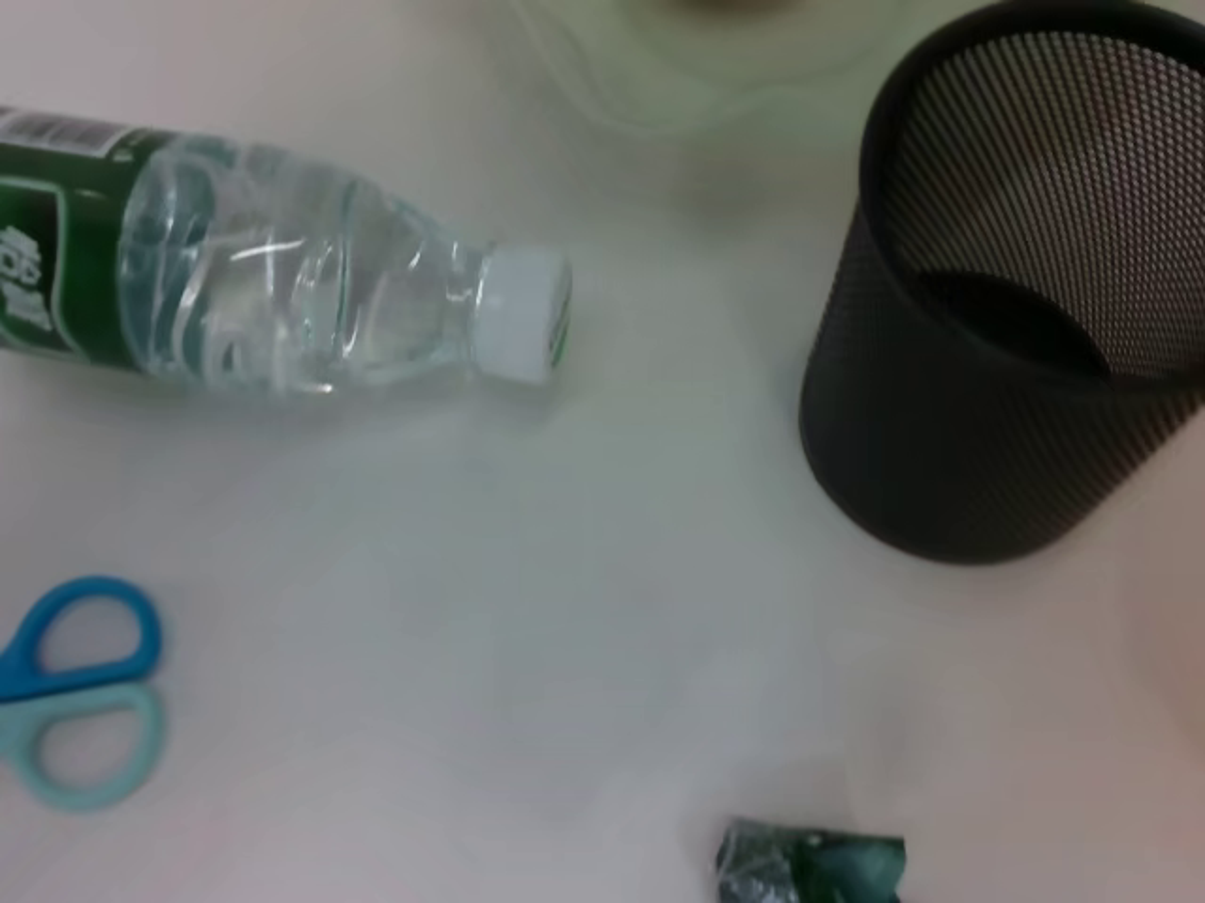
Query: Give me the signed offset of the bottle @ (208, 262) from the camera along each of the axes x right, y down, z forward, in metres.
Result: -0.092, -0.043, 0.259
